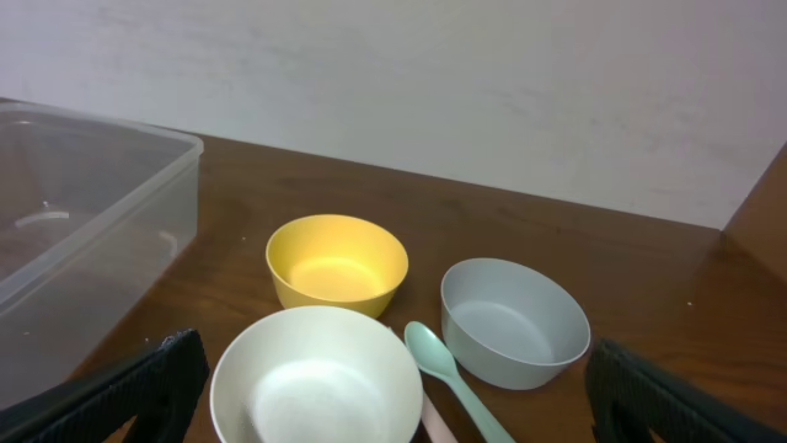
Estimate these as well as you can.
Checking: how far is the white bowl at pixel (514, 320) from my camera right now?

371 millimetres

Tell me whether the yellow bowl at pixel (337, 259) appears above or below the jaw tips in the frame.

above

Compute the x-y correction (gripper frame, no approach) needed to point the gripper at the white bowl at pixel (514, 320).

right 115 millimetres, down 168 millimetres

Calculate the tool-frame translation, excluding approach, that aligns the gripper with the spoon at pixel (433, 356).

right 33 millimetres, down 157 millimetres

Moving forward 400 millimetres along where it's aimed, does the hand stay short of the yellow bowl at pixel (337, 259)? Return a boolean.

false

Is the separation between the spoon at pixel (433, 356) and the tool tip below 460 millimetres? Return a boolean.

true

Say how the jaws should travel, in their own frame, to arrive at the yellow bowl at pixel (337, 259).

left 53 millimetres, down 127 millimetres, forward 270 millimetres

